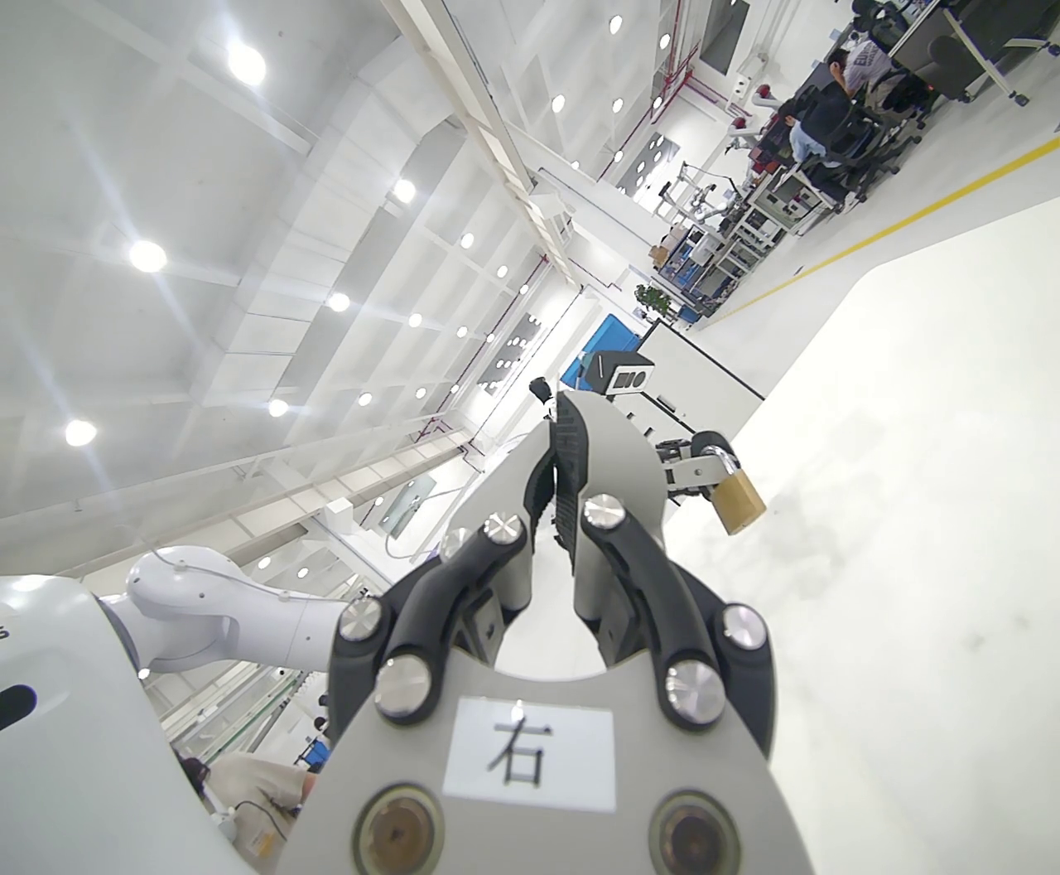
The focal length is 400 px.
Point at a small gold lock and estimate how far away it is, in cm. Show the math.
Pixel: (738, 502)
Endpoints: (717, 514), (755, 490)
Apparent size = √((755 - 717)² + (514 - 490)²) = 45 px
Real size ≈ 3.7 cm
Depth = focal length × real size / apparent size = 400 × 3.7 / 45 = 32.9 cm
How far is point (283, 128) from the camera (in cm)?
250.8
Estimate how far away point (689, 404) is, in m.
2.31
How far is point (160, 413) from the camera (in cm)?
306.6
